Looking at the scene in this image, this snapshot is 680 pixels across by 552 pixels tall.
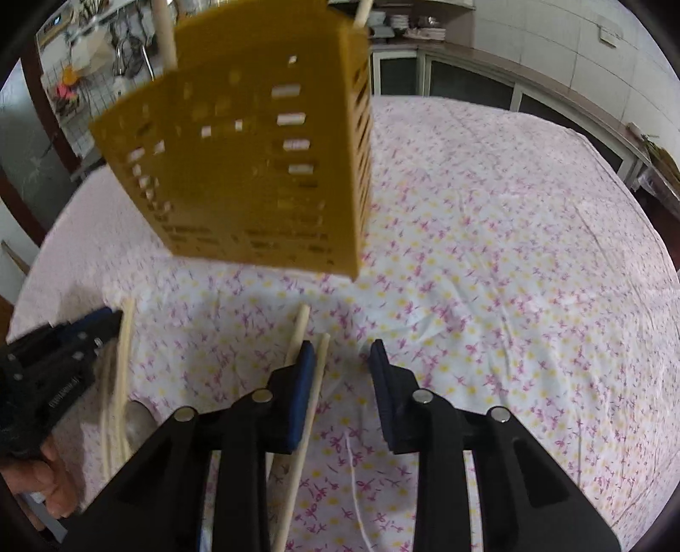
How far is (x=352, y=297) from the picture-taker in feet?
0.48

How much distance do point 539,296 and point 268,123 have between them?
177 mm

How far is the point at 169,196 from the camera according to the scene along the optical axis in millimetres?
122

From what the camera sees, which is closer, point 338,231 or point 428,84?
point 338,231

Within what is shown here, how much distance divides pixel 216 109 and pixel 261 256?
0.09 meters

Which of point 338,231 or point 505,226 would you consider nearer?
point 338,231

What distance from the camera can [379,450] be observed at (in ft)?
0.34

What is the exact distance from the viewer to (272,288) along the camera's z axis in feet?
0.50

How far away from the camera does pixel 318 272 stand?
0.517 feet

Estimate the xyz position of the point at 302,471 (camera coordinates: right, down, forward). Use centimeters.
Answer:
(-1.8, 9.1, 9.9)

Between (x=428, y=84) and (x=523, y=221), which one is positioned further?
(x=428, y=84)

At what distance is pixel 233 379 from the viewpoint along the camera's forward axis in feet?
0.41

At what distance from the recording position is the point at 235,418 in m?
0.07

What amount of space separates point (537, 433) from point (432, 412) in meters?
0.09

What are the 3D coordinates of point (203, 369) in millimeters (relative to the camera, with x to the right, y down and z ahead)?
(-77, 51, 127)

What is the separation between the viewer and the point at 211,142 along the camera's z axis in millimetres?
90

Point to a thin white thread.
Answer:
[353,463]

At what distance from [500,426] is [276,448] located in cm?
6.5
